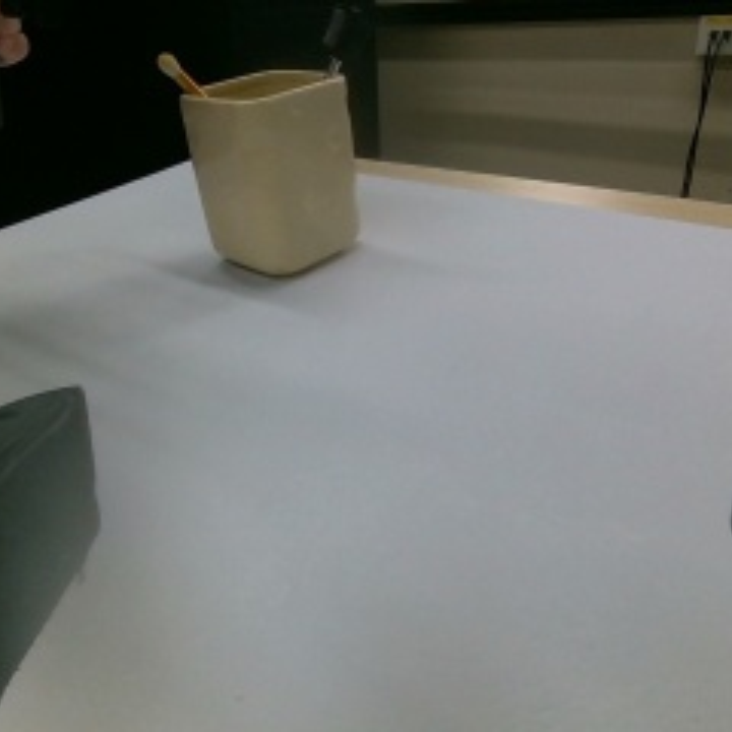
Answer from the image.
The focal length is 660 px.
the cup_width: 9.8 centimeters
the cup observed depth: 38.0 centimeters
the wooden stick seen at (178, 74) to the cup seen at (272, 169) straight line: 8.8 centimeters
